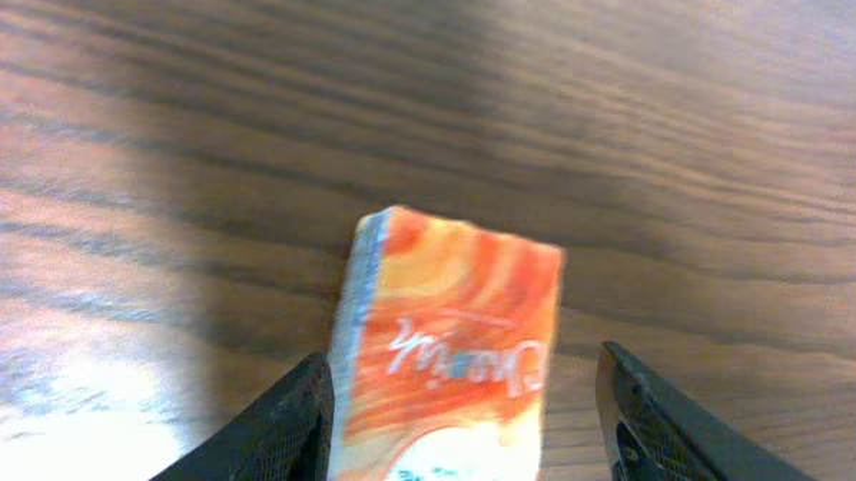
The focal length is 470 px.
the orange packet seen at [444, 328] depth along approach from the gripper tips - 1.0 cm
